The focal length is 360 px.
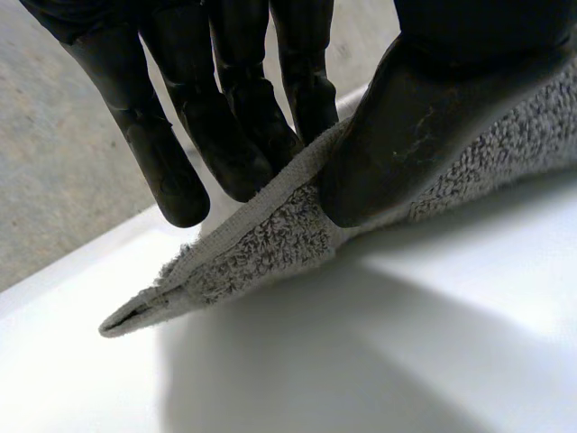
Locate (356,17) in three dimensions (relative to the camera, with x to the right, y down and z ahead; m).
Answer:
(0.120, -0.362, 0.630)

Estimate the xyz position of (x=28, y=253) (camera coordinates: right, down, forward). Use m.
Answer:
(-0.343, 0.045, 0.461)

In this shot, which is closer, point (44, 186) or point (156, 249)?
point (156, 249)

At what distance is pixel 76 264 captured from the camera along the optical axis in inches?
16.08

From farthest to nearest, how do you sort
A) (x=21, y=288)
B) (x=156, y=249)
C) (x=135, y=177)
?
(x=135, y=177) > (x=21, y=288) > (x=156, y=249)

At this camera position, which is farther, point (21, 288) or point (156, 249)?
point (21, 288)

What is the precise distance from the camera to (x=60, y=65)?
446mm

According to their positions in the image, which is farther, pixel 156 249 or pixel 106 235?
pixel 106 235

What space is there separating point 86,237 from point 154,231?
163 millimetres

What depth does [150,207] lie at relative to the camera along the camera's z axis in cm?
51.7

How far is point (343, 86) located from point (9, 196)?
1.755 feet

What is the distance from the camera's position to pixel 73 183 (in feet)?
1.548

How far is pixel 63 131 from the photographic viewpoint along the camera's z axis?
0.458m

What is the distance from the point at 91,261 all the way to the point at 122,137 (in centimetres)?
18.9

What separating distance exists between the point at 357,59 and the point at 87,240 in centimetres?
54.0

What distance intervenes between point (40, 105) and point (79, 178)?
0.098 metres

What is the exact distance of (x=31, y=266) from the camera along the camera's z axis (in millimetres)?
463

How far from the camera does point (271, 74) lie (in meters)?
0.574

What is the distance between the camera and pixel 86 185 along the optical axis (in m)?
0.479

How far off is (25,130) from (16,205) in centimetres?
9.6

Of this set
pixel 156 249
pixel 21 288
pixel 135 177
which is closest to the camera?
pixel 156 249

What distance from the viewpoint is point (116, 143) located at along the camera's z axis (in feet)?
1.601

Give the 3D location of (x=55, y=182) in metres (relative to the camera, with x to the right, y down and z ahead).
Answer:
(-0.308, -0.049, 0.462)
